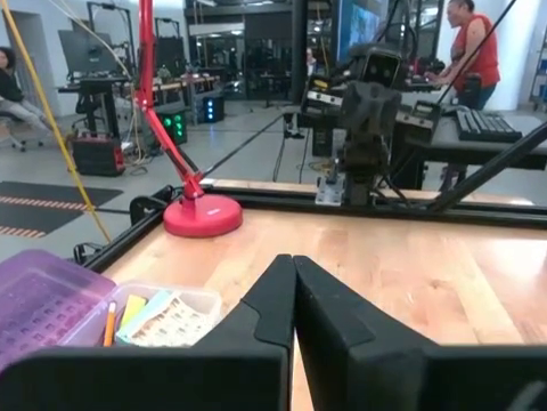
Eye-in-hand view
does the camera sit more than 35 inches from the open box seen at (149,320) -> no
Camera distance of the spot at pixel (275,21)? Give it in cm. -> 518.7 centimetres
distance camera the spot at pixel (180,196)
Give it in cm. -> 75.1 centimetres
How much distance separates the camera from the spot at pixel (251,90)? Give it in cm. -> 546.5 centimetres
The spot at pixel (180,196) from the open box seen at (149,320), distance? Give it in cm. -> 39.4 centimetres
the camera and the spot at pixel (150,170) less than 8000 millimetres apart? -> yes
